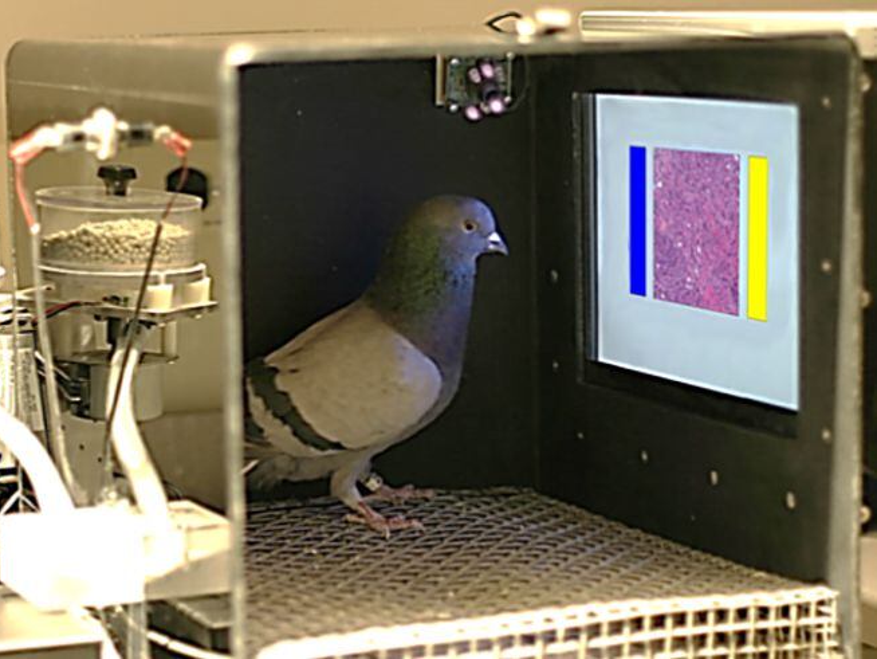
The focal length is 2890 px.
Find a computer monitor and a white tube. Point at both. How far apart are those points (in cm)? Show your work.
Computer monitor: at (699, 242), depth ≈ 222.0 cm
White tube: at (132, 435), depth ≈ 196.4 cm
Gap across the image ≈ 43.8 cm
Depth gap = 222.0 - 196.4 = 25.6 cm
Total distance = √(gap across the image² + depth gap²) = √(43.8² + 25.6²) = 50.7 cm
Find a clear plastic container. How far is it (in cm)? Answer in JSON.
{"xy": [115, 231], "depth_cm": 204.0}
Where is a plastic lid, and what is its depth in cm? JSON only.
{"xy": [114, 200], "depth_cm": 201.7}
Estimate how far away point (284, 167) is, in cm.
242.0
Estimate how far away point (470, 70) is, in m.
2.415
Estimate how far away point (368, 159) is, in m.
2.441
